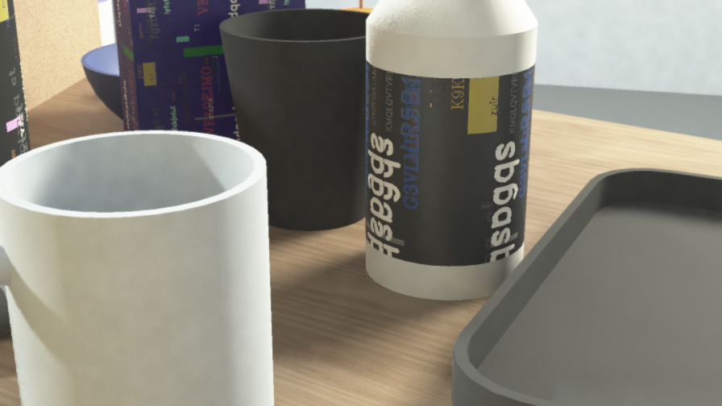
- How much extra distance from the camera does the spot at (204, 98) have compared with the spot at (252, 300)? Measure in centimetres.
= 27.1
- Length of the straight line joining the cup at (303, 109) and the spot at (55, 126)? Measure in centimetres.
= 25.3
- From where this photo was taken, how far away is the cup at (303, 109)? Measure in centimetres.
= 45.5
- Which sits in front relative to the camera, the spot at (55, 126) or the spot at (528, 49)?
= spot at (528, 49)
